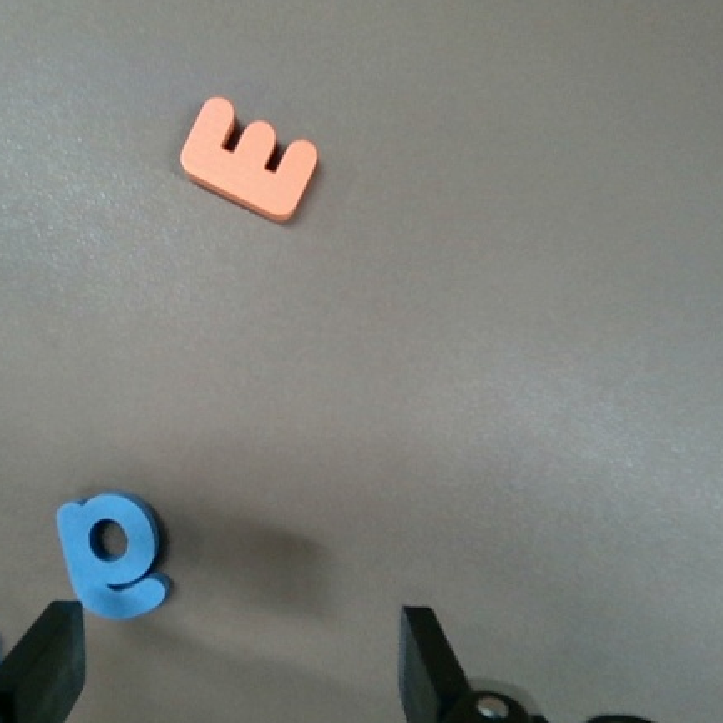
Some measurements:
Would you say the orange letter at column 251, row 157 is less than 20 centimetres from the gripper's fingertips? Yes
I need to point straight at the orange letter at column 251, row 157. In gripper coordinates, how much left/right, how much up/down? 0.2 centimetres right, then 12.3 centimetres up
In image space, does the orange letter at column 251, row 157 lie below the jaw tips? No
